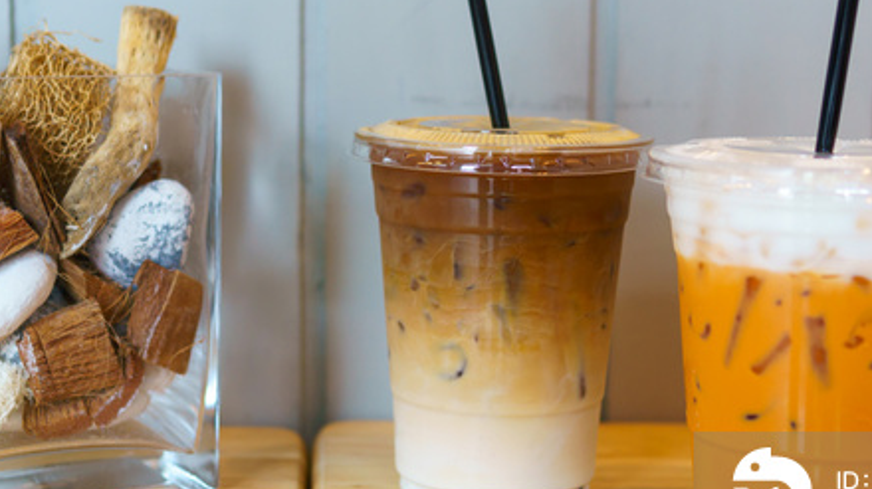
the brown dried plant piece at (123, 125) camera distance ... 53.8 cm
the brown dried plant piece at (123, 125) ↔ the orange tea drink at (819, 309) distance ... 22.0 cm
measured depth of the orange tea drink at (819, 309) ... 48.0 cm
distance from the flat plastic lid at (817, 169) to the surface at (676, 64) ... 16.2 cm
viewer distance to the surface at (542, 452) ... 54.5 cm
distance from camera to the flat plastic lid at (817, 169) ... 47.5 cm
